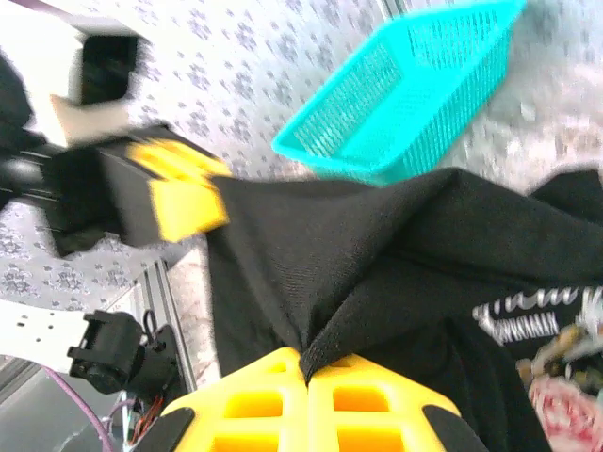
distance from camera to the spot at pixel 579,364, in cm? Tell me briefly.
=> In camera coordinates, the spot at pixel 579,364 has a depth of 28.6 centimeters.
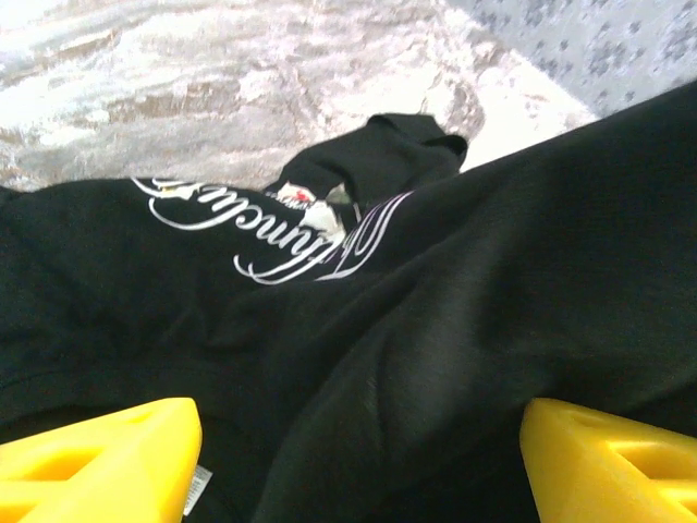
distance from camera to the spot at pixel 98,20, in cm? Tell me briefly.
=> In camera coordinates, the spot at pixel 98,20 has a depth of 40.2 centimeters.
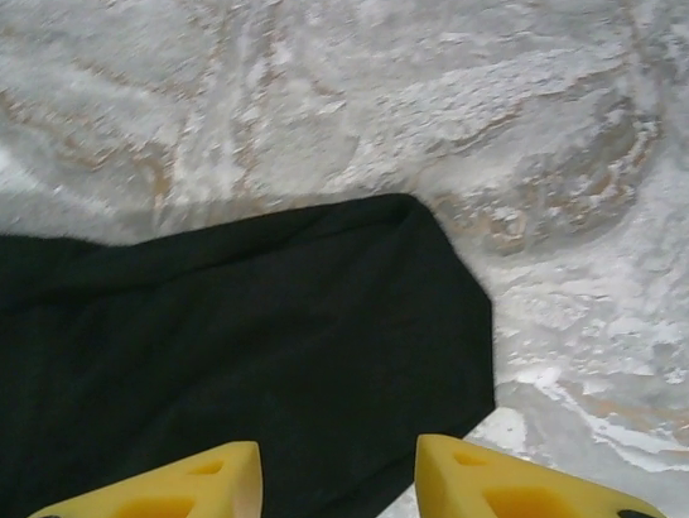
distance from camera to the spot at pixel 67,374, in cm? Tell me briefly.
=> In camera coordinates, the spot at pixel 67,374 has a depth of 23.2 centimeters.
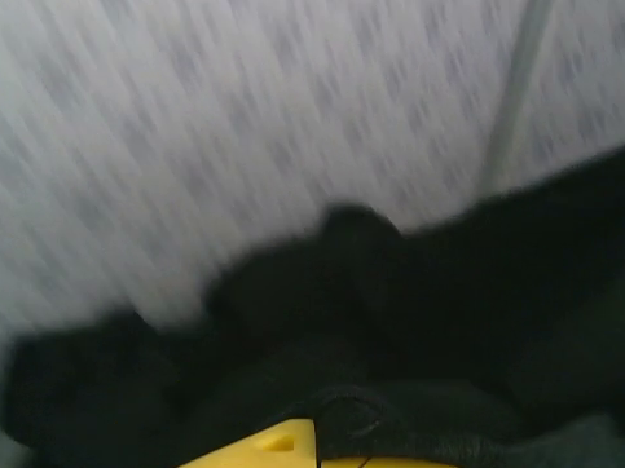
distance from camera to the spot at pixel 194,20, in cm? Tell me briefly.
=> In camera coordinates, the spot at pixel 194,20 has a depth of 48.2 centimeters.
